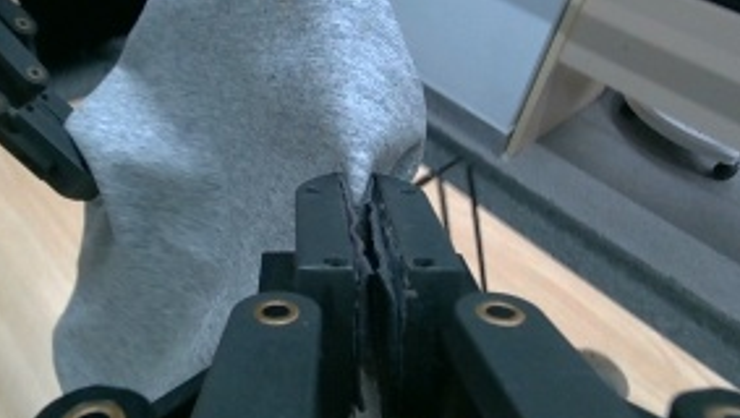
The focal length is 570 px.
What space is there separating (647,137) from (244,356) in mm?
2035

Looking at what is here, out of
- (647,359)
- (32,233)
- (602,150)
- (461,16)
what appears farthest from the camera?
(602,150)

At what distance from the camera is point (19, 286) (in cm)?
42.4

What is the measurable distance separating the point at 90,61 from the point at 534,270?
1.433 metres

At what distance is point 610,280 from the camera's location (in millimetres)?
1397

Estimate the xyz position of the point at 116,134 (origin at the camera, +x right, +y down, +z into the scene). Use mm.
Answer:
(-82, -24, 175)

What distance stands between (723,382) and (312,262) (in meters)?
0.527

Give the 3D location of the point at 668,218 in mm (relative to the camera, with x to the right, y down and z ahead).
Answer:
(784, 22, 1604)

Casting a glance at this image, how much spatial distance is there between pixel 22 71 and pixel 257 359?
0.190 metres

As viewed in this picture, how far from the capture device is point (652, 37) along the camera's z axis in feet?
4.311

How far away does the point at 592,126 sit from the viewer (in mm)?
1872

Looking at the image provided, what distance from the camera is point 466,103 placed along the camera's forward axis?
5.546 feet

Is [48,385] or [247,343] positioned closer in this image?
[247,343]

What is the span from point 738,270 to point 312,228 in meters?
1.683

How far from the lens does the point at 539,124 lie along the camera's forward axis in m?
1.705

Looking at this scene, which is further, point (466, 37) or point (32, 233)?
point (466, 37)

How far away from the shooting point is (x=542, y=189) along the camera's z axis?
159.8 centimetres

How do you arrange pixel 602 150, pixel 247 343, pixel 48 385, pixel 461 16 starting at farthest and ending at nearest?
pixel 602 150
pixel 461 16
pixel 48 385
pixel 247 343

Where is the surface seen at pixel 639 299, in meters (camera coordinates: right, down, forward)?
(0.605, 0.203, 1.372)

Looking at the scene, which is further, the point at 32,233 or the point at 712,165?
the point at 712,165

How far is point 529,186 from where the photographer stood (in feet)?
5.254

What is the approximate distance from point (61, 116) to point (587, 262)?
138.5cm

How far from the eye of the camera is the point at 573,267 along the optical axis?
1407 mm
